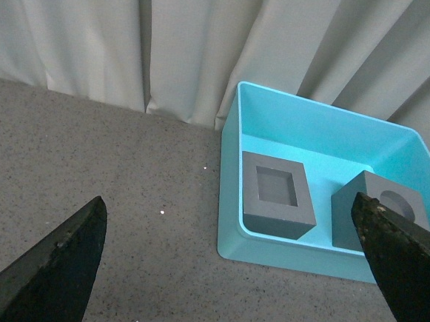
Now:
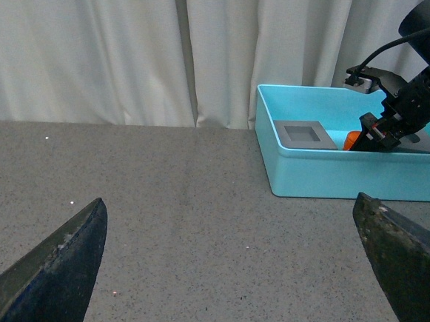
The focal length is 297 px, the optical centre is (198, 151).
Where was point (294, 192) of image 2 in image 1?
[244, 259]
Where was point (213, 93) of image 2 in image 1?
[174, 80]
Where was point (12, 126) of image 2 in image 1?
out of view
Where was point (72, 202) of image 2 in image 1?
out of view
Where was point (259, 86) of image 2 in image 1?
[240, 83]
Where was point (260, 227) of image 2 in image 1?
[187, 312]
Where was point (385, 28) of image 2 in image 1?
out of view
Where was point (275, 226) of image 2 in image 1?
[208, 311]
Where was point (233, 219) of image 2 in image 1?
[155, 292]
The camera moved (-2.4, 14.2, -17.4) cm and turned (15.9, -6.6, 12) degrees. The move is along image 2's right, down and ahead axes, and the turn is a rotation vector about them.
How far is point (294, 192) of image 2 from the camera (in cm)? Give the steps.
In image 1: (244, 259)
Lens distortion: small
Corrected for the turn = (244, 259) rotated by (-15.9, 6.6, -12) degrees = (326, 352)
Parallax in y = 352 - 192 = 160 px
Pixels from centre = 352 - 151 = 201 px
Depth = (focal length * move down - pixels from centre * move ahead) / parallax = (297 * 14.2 - 201 * (-17.4)) / 160 = (4217.4 - (-3497.4)) / 160 = 7714.8 / 160 = 48.2 cm
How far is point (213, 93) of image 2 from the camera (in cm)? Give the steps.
In image 1: (174, 80)
Lens distortion: small
Corrected for the turn = (174, 80) rotated by (-15.9, 6.6, -12) degrees = (203, 166)
Parallax in y = 166 - 93 = 73 px
Pixels from centre = 166 - 151 = 15 px
Depth = (focal length * move down - pixels from centre * move ahead) / parallax = (297 * 14.2 - 15 * (-17.4)) / 73 = (4217.4 - (-261)) / 73 = 4478.4 / 73 = 61.3 cm
